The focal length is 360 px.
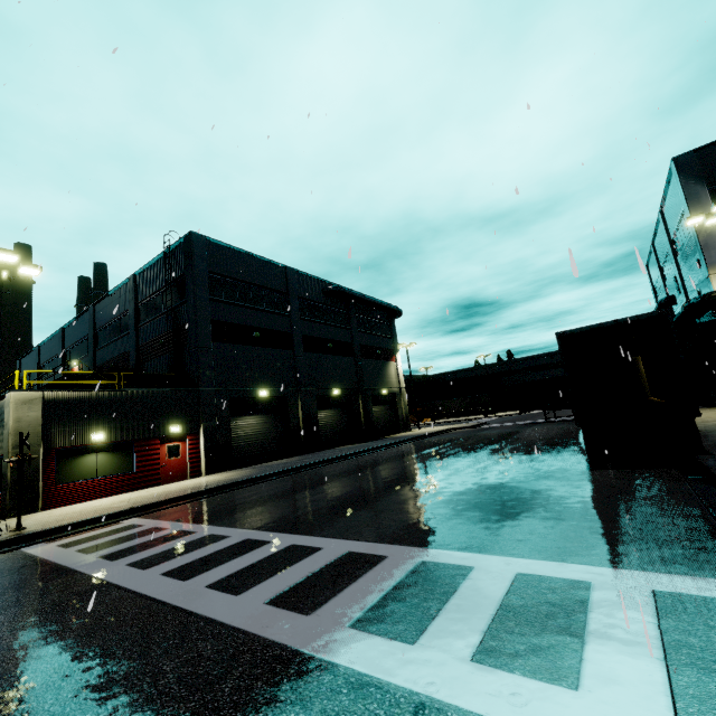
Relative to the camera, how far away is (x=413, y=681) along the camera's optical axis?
119 inches

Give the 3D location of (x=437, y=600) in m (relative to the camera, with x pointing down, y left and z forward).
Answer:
(2.89, -0.95, 4.27)

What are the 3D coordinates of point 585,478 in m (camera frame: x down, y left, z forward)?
(3.11, -5.89, 9.26)

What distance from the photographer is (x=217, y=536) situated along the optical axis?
328 inches

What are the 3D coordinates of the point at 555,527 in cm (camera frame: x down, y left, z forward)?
(289, -337, 611)

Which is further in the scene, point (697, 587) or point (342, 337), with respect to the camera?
point (342, 337)

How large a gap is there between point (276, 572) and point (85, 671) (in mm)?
2530

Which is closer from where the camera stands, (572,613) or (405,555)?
(572,613)

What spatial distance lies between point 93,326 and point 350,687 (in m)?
36.8

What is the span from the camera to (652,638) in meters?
3.17

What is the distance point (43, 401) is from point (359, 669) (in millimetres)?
17983

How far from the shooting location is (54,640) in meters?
4.51

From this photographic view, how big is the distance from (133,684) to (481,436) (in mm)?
24040

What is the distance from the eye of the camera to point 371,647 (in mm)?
3553

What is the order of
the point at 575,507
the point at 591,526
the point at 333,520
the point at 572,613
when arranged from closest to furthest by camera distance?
the point at 572,613
the point at 591,526
the point at 575,507
the point at 333,520

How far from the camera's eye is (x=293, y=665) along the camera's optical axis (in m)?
3.44

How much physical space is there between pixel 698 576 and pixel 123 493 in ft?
65.2

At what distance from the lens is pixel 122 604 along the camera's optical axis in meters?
5.30

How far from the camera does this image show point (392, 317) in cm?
4200

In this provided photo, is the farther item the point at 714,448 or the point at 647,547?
the point at 714,448

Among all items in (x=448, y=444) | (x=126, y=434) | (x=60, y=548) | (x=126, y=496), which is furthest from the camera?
(x=448, y=444)

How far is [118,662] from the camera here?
152 inches

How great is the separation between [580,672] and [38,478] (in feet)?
61.8
